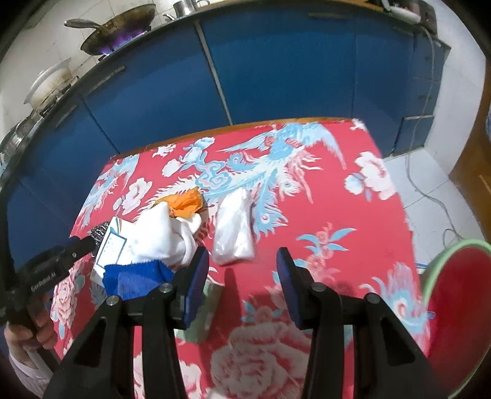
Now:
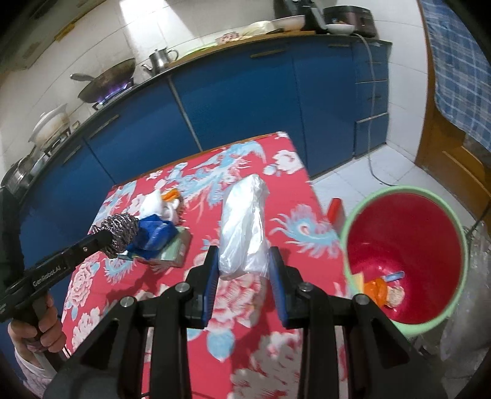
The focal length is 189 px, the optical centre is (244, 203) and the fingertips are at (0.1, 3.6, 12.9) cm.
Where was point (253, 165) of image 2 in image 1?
[325, 167]
